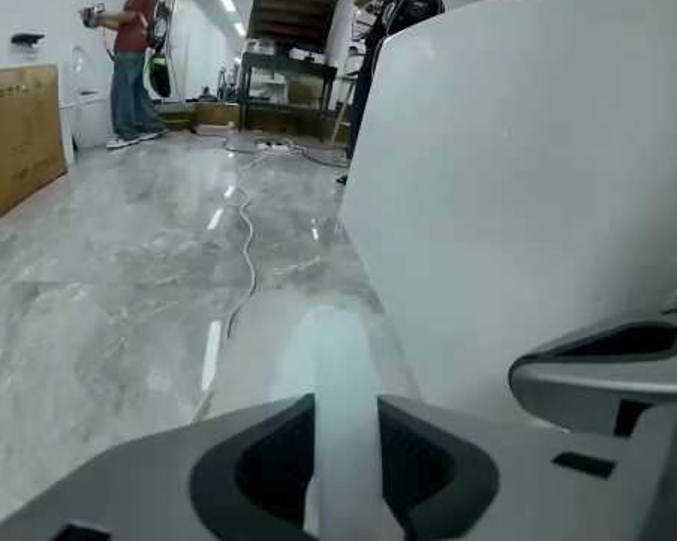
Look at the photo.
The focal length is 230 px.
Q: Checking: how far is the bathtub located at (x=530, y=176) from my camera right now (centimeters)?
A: The bathtub located at (x=530, y=176) is at a depth of 18.4 cm.
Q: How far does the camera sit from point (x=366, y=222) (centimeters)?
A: In camera coordinates, point (x=366, y=222) has a depth of 56.0 cm.
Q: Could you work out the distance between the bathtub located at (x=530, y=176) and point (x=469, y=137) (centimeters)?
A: The bathtub located at (x=530, y=176) and point (x=469, y=137) are 11.0 cm apart.
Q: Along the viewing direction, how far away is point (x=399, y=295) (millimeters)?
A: Measured from the camera, point (x=399, y=295) is 408 mm away.
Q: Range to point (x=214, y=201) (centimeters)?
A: Seen from the camera, point (x=214, y=201) lies at a depth of 68.7 cm.
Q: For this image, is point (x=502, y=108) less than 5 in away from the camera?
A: No.
